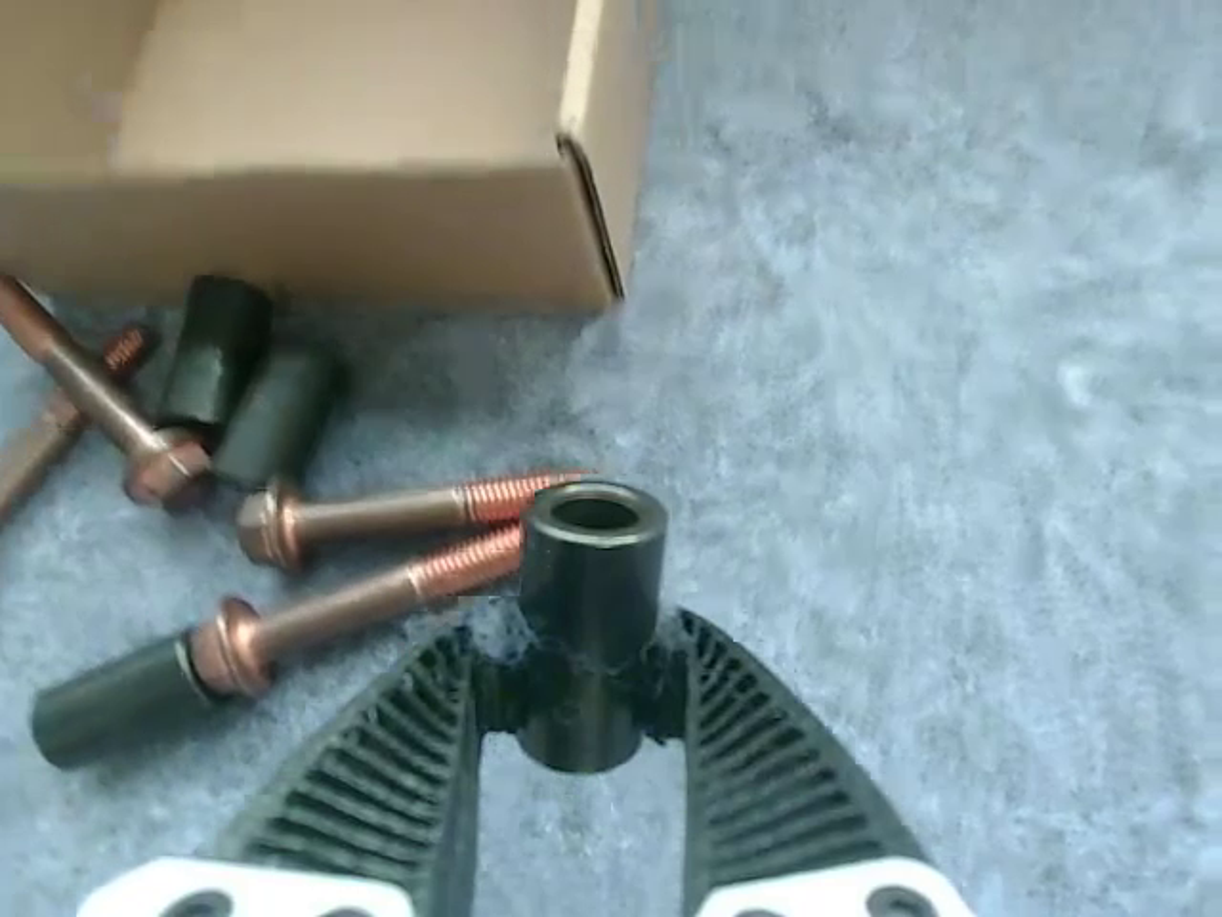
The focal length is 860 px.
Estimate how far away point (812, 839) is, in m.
0.08
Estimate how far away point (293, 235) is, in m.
0.18
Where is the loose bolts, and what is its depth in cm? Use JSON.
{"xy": [382, 512], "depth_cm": 18.0}
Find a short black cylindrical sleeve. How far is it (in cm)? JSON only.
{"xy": [594, 553], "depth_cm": 10.2}
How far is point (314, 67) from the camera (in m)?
0.23
